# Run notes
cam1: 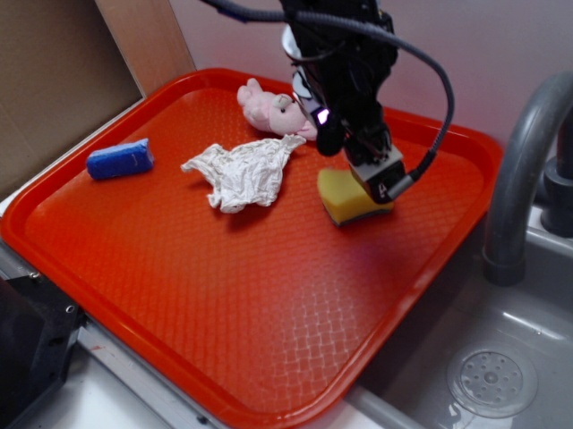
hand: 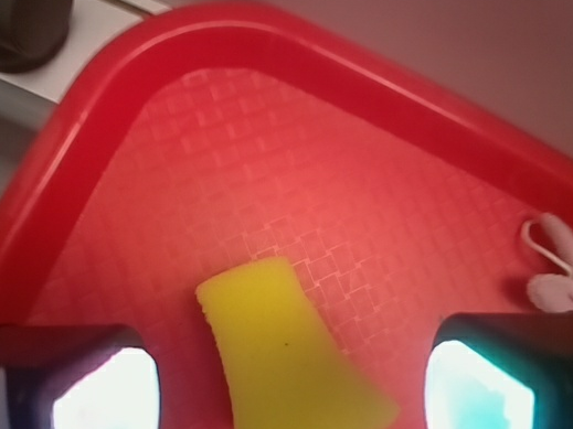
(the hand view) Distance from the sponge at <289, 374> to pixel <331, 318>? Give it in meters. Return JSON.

{"estimate_m": 0.035}

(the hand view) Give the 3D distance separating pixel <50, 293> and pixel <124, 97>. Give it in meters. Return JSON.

{"estimate_m": 0.065}

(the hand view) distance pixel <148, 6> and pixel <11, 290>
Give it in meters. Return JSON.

{"estimate_m": 0.110}

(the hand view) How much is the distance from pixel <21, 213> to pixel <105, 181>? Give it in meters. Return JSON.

{"estimate_m": 0.027}

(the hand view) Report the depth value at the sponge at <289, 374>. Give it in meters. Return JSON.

{"estimate_m": 0.088}

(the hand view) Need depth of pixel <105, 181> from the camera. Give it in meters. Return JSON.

{"estimate_m": 0.116}

